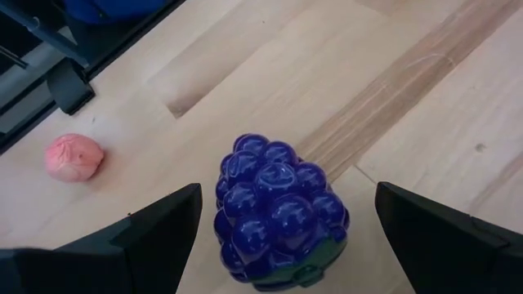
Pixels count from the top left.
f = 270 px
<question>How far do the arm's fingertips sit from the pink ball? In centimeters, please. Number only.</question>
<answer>12.6</answer>
